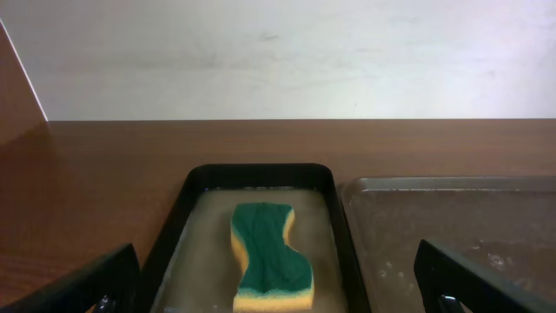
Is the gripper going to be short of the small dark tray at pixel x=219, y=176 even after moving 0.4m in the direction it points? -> no
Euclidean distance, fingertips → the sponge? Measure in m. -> 0.159m
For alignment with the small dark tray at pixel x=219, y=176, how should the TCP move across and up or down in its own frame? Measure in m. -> 0.084m to the left, 0.127m down
